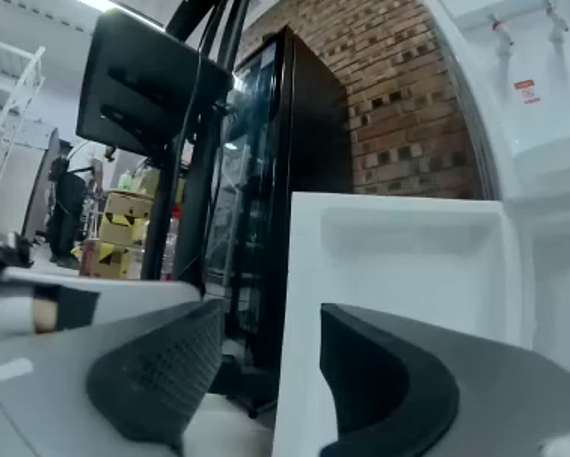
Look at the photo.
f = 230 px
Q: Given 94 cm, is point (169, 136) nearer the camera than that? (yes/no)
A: yes
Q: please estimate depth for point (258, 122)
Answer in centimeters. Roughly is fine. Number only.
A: 53
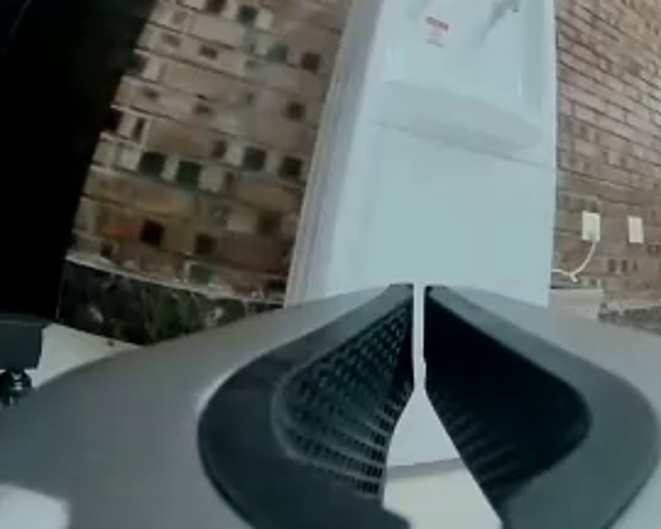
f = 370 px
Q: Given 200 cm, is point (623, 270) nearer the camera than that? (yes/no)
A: yes
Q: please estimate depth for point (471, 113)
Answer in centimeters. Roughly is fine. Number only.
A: 38
